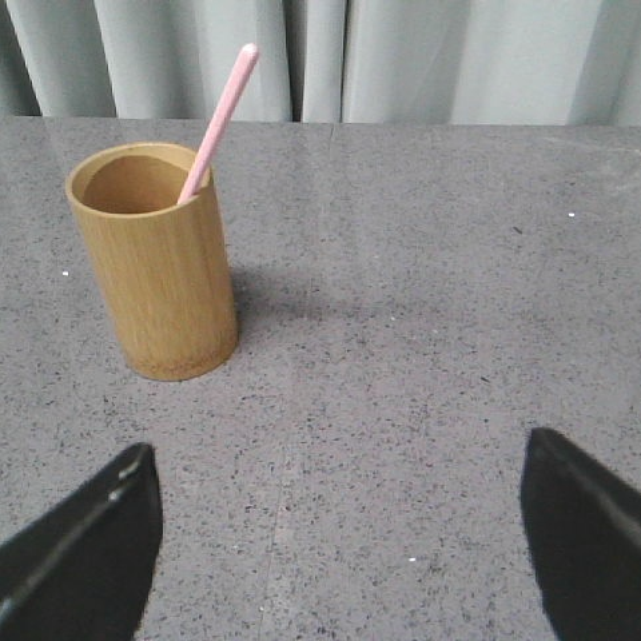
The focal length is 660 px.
Q: If the gripper were to line up with the pale pink chopstick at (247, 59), would it shift left or right?
A: Left.
Q: Figure out whether the bamboo holder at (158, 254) lies left or right of the hand.
A: Left.
Q: The bamboo holder: still ahead of the fingertips after they advance 13 centimetres in the direction they face? (Y/N)
A: Y.
Q: in gripper-cam coordinates, is the pale pink chopstick an up move or a down move?
A: Up.
Q: Is the gripper going to be short of the pale pink chopstick even after moving 9 centimetres in the direction it points? (Y/N)
A: Y.
